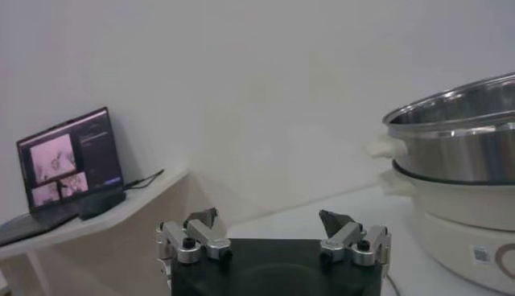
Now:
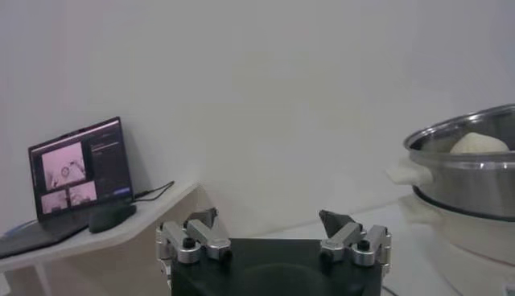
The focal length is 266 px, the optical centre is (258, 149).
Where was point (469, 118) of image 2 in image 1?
[445, 95]
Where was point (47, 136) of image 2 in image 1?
[35, 129]
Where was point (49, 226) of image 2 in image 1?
[40, 217]
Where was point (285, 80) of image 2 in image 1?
[271, 65]
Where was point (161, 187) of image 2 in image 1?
[151, 176]
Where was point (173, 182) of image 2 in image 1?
[163, 170]
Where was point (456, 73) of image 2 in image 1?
[438, 53]
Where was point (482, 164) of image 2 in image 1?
[453, 132]
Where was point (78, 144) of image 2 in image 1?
[66, 136]
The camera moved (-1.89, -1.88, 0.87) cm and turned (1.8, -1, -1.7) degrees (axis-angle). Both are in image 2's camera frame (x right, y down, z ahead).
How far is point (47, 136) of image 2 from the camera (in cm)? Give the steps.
Same point in image 1: (35, 129)
Lens distortion: small
Corrected for the turn = (35, 129) rotated by (-1.8, 1, 1.7) degrees = (44, 131)
Parallax in y = 131 - 136 = -5 px, too small to triangulate
Estimated depth ≈ 89.5 cm
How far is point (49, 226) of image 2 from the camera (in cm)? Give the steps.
Same point in image 1: (40, 217)
Lens distortion: small
Corrected for the turn = (40, 217) rotated by (-1.8, 1, 1.7) degrees = (44, 219)
Parallax in y = 219 - 226 = -7 px, too small to triangulate
Estimated depth ≈ 70.4 cm
